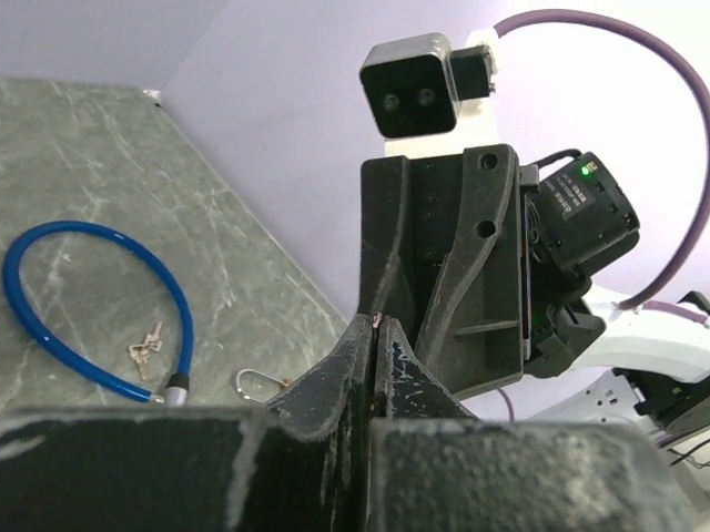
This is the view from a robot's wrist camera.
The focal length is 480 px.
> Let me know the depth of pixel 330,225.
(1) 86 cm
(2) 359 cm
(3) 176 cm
(1)
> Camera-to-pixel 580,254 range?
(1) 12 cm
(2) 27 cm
(2)
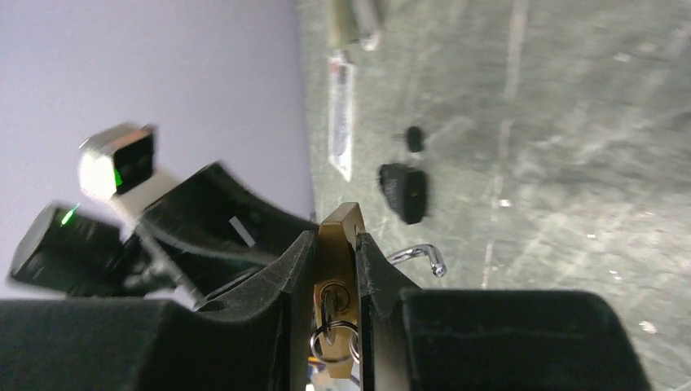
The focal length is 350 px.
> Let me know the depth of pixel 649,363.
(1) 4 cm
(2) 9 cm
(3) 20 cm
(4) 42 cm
(3)
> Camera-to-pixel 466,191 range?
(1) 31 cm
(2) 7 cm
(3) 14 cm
(1)
